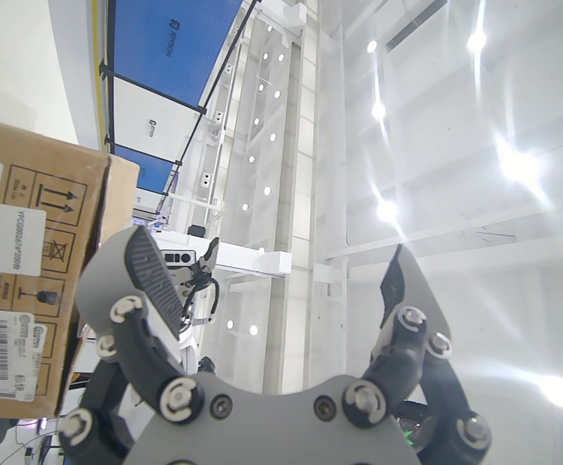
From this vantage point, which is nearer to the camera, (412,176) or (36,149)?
(36,149)

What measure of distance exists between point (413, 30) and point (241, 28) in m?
4.45

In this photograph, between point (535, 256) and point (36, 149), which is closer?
point (36, 149)

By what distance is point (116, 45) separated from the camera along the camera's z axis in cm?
219.9

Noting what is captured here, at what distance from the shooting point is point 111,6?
1.87 metres

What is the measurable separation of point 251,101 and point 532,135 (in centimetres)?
654.5

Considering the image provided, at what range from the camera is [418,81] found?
14.782 ft

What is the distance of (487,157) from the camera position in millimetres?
3649

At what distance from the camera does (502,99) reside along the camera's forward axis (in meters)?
3.48

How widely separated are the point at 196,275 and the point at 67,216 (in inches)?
8.30

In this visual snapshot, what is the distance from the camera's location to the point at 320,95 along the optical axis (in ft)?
20.71

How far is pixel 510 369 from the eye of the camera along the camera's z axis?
3.09 meters

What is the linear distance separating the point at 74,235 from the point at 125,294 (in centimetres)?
14.0

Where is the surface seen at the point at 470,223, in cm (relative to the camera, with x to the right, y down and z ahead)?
(291.2, -13.7, 379.3)

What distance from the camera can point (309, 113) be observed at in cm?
624.1

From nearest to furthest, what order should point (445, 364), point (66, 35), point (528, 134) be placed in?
point (445, 364)
point (66, 35)
point (528, 134)

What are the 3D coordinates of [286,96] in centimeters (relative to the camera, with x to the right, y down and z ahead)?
(12.3, -361.2, 649.9)

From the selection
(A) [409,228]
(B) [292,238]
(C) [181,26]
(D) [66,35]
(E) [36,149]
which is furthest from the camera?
(B) [292,238]

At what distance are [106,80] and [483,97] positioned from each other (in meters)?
5.20

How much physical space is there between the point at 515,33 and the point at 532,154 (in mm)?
1863

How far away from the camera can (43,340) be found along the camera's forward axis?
0.573 ft

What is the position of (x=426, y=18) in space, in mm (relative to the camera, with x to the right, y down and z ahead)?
(2726, -4034, 4413)

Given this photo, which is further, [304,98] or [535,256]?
[304,98]
